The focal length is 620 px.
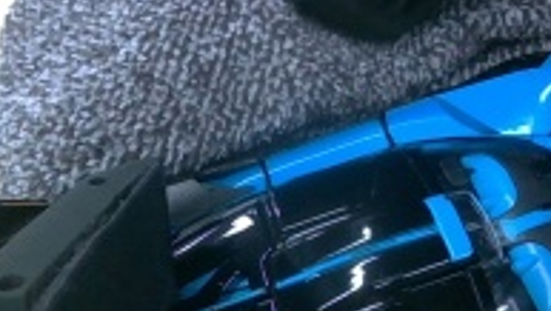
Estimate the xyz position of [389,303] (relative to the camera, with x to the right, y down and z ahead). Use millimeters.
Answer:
(18, 23, 95)

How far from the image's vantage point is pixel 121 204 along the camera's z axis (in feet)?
0.27

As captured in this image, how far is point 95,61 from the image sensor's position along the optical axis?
11.1 cm

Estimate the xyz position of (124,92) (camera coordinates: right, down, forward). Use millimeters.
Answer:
(-25, -11, 107)

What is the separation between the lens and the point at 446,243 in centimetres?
9.7

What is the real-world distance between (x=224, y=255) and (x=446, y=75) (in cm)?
6.2

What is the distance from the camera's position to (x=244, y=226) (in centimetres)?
9.9

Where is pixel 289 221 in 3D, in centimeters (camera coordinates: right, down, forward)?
(0.3, 1.1, 10.4)

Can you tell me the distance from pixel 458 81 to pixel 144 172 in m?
0.07

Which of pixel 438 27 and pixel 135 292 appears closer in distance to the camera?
pixel 135 292

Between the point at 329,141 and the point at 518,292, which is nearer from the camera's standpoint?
the point at 518,292

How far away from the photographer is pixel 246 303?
0.10m

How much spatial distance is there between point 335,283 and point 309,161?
24 mm

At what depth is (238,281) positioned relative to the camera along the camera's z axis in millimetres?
93

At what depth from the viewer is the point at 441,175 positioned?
10.6 centimetres

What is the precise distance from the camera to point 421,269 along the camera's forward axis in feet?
0.31

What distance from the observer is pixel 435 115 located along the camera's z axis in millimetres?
114

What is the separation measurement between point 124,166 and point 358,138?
1.68 inches

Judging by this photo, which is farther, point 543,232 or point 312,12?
point 312,12
